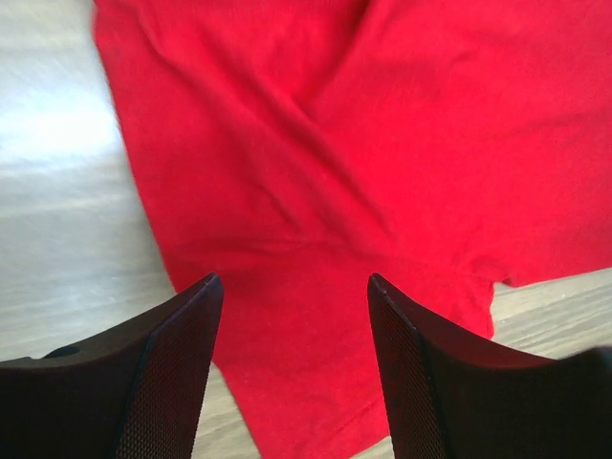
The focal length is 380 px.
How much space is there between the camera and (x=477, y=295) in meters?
0.254

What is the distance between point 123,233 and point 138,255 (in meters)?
0.012

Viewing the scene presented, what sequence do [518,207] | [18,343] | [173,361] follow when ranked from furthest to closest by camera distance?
[518,207], [18,343], [173,361]

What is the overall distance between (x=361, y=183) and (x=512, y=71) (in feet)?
0.399

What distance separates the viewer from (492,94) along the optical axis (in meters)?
0.224

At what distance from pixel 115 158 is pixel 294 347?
0.136 meters

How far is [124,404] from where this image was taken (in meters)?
0.070

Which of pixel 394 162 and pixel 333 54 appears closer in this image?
pixel 333 54

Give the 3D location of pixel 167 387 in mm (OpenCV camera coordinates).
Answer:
(-34, 38, 91)

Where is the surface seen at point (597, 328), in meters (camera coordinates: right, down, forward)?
(0.240, 0.078, 0.307)

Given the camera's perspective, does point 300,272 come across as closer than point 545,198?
Yes

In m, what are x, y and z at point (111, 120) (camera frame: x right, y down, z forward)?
(-0.087, -0.050, 0.164)

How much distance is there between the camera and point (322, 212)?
199mm

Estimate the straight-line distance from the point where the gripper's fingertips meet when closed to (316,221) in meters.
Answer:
0.057

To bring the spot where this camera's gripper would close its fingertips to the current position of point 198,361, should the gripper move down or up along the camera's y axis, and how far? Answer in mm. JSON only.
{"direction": "down", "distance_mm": 20}

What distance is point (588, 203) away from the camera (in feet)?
0.892

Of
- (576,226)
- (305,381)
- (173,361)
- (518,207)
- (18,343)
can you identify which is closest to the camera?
(173,361)

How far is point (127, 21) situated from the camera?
15.6 centimetres

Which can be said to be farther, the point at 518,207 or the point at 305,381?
the point at 518,207

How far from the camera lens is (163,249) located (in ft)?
0.586

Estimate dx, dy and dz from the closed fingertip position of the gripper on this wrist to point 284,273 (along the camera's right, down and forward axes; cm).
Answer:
(-0.7, 0.2, 5.4)

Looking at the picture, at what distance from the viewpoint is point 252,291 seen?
200 millimetres

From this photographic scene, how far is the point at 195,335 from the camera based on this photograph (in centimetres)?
11.2

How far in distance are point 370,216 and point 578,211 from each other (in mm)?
172

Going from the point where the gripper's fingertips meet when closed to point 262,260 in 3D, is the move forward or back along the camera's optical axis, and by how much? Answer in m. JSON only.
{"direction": "forward", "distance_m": 0.048}

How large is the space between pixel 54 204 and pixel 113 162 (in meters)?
0.031

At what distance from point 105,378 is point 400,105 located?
0.190 meters
